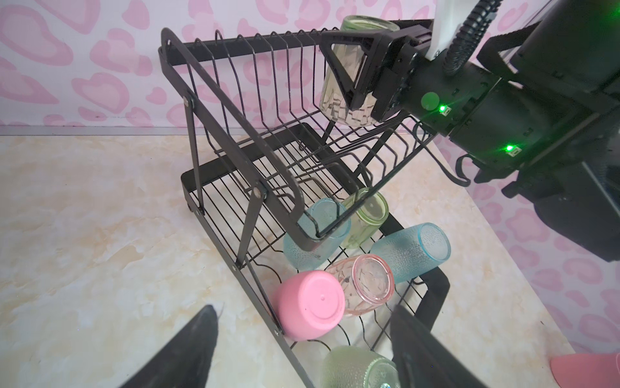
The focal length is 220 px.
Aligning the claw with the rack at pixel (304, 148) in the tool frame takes 4 mm right and 53 mm down.
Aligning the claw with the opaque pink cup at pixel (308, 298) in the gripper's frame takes 7 mm right and 117 mm down.
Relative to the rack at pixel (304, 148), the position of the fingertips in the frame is lower.
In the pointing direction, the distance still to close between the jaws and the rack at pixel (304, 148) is 432 mm.
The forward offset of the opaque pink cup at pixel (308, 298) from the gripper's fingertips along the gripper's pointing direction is 103 mm.
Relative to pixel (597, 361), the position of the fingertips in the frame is higher.
